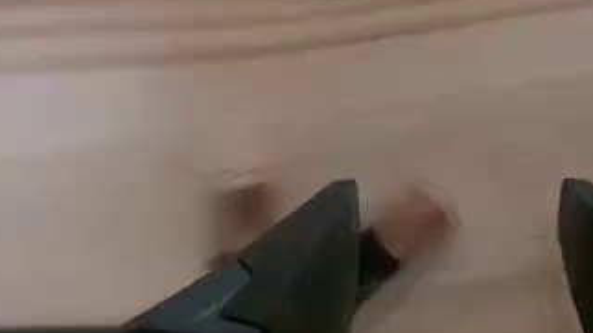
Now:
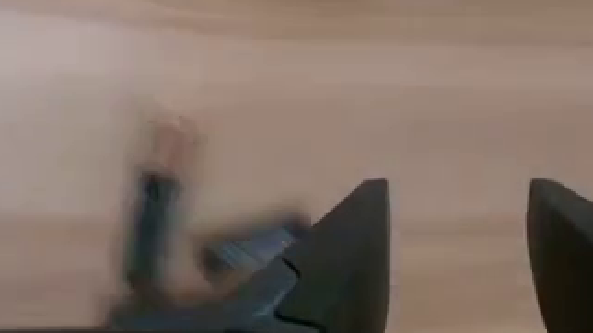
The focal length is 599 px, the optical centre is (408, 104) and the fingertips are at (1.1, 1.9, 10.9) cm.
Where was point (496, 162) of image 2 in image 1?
out of view
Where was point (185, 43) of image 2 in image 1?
[238, 76]
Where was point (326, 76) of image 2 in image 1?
[439, 85]
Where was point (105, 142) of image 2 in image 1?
[167, 216]
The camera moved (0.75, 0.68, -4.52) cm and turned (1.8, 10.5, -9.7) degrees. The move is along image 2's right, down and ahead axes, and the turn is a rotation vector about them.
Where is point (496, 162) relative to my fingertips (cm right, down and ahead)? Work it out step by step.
Match in image 1: out of view, so can't triangulate
Depth by eye ≈ 17.9 cm
Right of the camera = (x - centre x) * depth / focal length = (496 - 408) * 17.9 / 599 = 2.6 cm
Down from the camera = (y - centre y) * depth / focal length = (162 - 104) * 17.9 / 599 = 1.7 cm
Offset = (right, down, depth) - fingertips = (2.6, 1.7, 17.9) - (1.1, 1.9, 10.9) = (1.5, -0.2, 7.0) cm
Would the fingertips close on that exact spot? no
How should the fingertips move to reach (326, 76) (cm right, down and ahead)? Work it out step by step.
Match in image 1: (439, 85)
Lens distortion: small
Corrected for the turn = (439, 85) rotated by (-1.8, -10.5, 9.7) degrees = (330, 100)
Parallax in y = 100 - 76 = 24 px
Pixels from centre = 100 - 104 = -4 px
Depth = (focal length * move down - pixels from centre * move ahead) / parallax = (599 * 0.68 - (-4) * (-4.52)) / 24 = (407.32 - 18.08) / 24 = 389.24 / 24 = 16.2 cm
Right of the camera = (x - centre x) * depth / focal length = (326 - 408) * 16.2 / 599 = -2.2 cm
Down from the camera = (y - centre y) * depth / focal length = (76 - 104) * 16.2 / 599 = -0.8 cm
Offset = (right, down, depth) - fingertips = (-2.2, -0.8, 16.2) - (1.1, 1.9, 10.9) = (-3.3, -2.7, 5.3) cm
Would the fingertips close on that exact spot? no
